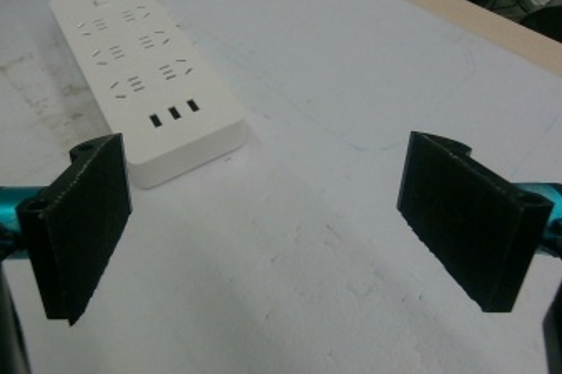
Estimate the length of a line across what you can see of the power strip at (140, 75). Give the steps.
Physical span ≈ 8.5 cm
Edge pixels: (95, 97), (196, 49)
Apparent span = √((196 - 95)² + (97 - 49)²) = 112 px
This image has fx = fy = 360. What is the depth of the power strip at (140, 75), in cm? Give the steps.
Distance = focal length · physical span / apparent span = 360 · 8.5 / 112 = 27.3 cm
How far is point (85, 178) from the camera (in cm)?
8.6
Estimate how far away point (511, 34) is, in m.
0.34
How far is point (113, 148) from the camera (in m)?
0.10
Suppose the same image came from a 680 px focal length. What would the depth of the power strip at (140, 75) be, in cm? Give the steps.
Distance = focal length · physical span / apparent span = 680 · 8.5 / 112 = 51.6 cm
